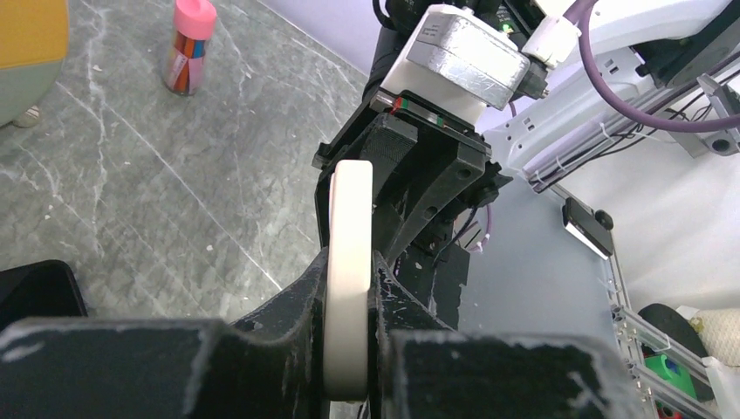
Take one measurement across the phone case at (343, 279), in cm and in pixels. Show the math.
Real size ≈ 1.2 cm
Edge pixels: (327, 279), (370, 281)
Size in pixels = sqrt((370 - 327)^2 + (281 - 279)^2) = 43 px
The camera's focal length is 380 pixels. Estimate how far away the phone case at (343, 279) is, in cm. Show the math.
Distance from the camera = focal length * real size / size in pixels = 380 * 1.2 / 43 = 10.6 cm
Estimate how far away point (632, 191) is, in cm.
110.1
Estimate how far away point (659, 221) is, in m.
1.174
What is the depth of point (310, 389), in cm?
7.7
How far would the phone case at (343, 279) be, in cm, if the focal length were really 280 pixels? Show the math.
Distance from the camera = focal length * real size / size in pixels = 280 * 1.2 / 43 = 7.8 cm
